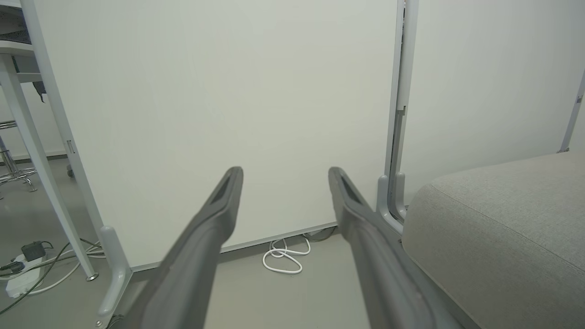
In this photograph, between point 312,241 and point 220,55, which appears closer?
point 220,55

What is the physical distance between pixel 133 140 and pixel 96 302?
54.7 centimetres

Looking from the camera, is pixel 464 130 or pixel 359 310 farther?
pixel 464 130

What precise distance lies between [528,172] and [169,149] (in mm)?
949

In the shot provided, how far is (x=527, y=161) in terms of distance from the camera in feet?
2.01

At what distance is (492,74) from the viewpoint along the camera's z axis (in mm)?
854

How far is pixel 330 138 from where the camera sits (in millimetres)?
760

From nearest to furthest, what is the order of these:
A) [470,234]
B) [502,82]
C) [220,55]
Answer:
[470,234], [220,55], [502,82]

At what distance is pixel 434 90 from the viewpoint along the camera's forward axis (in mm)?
808

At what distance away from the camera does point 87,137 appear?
1.859 ft

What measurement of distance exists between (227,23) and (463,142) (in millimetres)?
1005

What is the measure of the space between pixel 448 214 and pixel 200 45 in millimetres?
736

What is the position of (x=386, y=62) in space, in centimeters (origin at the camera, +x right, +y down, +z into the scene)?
(30.9, -31.5, 72.8)

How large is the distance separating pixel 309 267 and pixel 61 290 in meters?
0.85

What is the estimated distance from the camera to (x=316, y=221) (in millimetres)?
855

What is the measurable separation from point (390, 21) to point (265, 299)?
3.091ft

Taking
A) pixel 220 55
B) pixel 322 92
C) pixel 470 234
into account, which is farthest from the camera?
pixel 322 92

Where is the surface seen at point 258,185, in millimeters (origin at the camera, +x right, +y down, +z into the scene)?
(-110, 92, 743)

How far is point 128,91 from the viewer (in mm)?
561

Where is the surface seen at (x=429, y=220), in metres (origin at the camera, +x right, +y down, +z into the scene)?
(0.345, 0.157, 0.554)

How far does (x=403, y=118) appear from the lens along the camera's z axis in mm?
815

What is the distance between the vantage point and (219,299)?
2.196 feet

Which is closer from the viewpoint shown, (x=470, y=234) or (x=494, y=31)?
(x=470, y=234)
